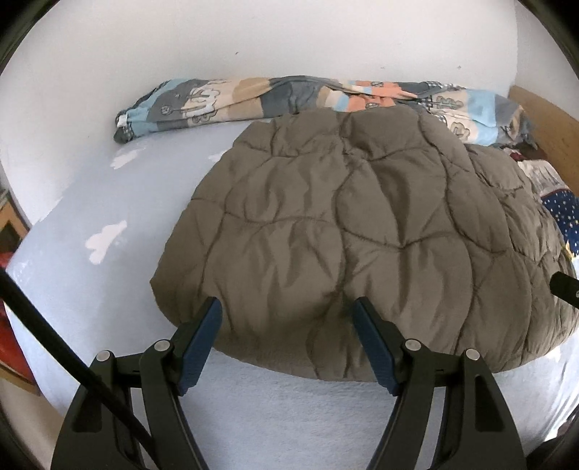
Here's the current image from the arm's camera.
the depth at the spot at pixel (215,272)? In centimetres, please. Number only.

14.4

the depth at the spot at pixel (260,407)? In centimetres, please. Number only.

14.2

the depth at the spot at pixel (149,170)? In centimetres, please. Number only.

43.8

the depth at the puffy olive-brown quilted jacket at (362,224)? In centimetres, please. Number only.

15.0

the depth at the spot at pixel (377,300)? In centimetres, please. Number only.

12.1

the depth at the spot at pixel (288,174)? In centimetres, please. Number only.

18.9

